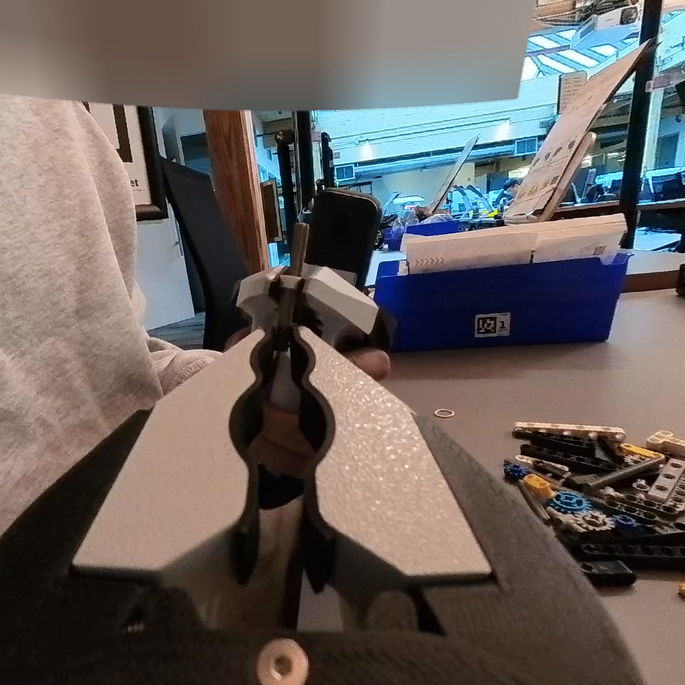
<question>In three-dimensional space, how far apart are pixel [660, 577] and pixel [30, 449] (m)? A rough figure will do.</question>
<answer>It's about 0.30m.</answer>
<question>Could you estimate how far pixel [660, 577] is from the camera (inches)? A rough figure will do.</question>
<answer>It's about 9in away.</answer>
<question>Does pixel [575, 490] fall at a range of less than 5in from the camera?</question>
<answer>No</answer>
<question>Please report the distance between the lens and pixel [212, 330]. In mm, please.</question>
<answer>Roughly 1155mm from the viewpoint.</answer>
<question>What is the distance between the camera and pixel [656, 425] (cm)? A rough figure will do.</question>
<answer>Its depth is about 37cm.</answer>
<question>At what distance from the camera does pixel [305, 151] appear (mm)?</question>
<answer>About 797mm from the camera.</answer>
